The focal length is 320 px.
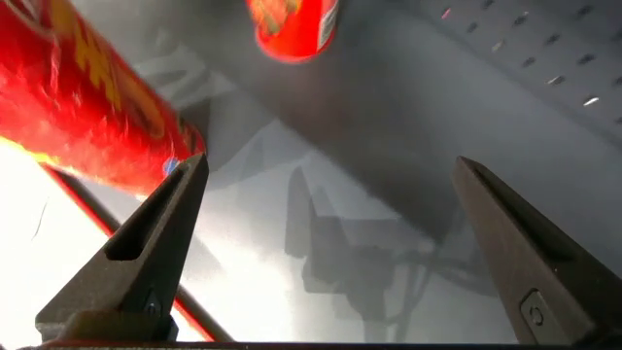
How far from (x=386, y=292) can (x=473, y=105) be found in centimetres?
17.2

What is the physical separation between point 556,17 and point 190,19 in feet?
0.987

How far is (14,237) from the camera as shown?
0.807 feet

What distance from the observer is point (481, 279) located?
9.03 inches

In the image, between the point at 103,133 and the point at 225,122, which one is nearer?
the point at 103,133

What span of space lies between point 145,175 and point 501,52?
28.3cm

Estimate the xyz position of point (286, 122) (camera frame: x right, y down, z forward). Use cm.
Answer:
(-2.0, -4.3, 26.9)

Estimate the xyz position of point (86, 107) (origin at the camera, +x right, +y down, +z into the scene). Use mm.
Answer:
(-85, -25, 120)

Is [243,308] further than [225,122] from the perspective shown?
No

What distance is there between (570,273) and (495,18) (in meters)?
0.236

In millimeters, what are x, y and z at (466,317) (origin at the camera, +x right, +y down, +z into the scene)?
(110, 101, 222)

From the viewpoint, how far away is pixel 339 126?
267 mm

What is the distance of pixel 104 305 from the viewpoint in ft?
0.208

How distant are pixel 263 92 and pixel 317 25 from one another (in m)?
0.072

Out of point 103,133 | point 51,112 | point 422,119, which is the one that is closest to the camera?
point 51,112

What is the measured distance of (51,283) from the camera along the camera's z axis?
23.4 cm

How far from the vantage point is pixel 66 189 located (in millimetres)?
251

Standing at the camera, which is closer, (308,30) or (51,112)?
(51,112)

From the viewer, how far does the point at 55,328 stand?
61mm

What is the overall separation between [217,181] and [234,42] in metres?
0.135

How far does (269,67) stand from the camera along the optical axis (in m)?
0.286

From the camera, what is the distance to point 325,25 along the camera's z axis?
0.813ft

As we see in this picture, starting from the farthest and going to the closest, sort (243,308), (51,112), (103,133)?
(243,308) > (103,133) > (51,112)
